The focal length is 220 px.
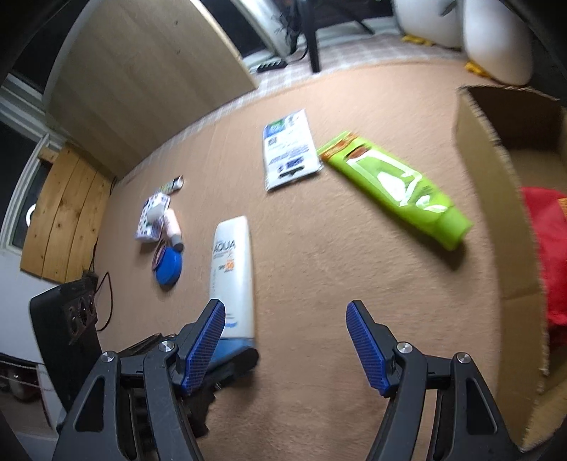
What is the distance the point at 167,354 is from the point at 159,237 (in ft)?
0.918

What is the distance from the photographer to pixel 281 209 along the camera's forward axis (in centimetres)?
21.1

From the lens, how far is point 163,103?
33.8cm

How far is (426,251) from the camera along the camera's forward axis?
5.52 inches

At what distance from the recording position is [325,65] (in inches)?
10.43

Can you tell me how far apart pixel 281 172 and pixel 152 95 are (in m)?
0.377

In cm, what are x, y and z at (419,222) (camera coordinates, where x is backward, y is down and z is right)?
(-13.5, -1.7, 9.7)

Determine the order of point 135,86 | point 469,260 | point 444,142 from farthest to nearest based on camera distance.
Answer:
point 135,86, point 444,142, point 469,260

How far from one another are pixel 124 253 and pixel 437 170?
519 millimetres

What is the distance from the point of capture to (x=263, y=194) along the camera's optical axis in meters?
0.227

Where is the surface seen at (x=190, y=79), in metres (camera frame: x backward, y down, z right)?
(-0.295, -0.314, -0.177)

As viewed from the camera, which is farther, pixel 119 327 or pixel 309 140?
pixel 119 327

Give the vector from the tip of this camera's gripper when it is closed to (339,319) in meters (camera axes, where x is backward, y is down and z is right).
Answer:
(-0.028, 0.020, 0.041)

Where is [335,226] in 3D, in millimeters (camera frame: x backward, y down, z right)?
(-181, -17, 43)

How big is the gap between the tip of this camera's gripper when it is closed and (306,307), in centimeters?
4.8

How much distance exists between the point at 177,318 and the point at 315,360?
0.580 ft

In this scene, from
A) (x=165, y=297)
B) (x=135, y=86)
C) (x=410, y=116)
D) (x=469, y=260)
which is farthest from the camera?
(x=135, y=86)

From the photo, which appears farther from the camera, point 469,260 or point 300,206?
point 300,206

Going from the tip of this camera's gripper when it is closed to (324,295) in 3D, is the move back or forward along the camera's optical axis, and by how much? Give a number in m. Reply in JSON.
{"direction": "forward", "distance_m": 0.039}

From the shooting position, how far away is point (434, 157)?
153 millimetres

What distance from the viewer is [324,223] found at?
0.611 ft

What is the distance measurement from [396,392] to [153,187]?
1.538 feet

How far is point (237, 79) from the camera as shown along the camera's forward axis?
0.992ft

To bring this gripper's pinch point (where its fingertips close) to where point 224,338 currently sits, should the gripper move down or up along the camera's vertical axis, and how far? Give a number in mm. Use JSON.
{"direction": "down", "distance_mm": 40}

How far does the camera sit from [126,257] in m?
0.354

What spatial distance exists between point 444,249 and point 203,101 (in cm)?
45.6

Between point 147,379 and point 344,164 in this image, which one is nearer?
point 147,379
